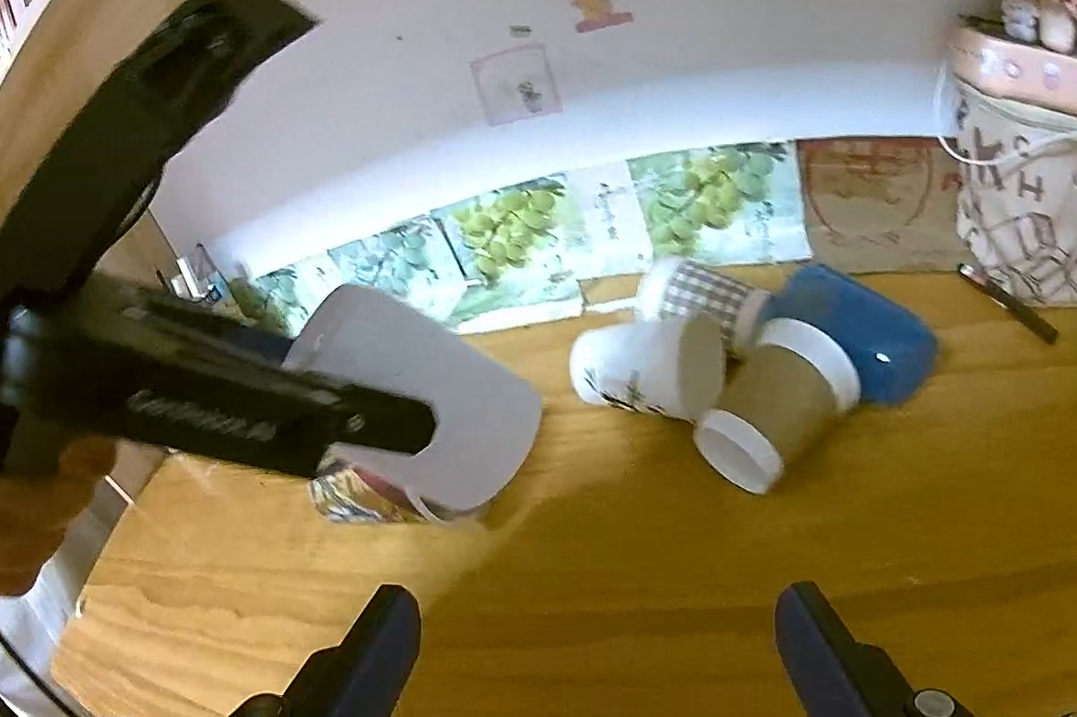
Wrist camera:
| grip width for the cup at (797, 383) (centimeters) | 6 |
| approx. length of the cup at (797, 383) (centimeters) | 10 |
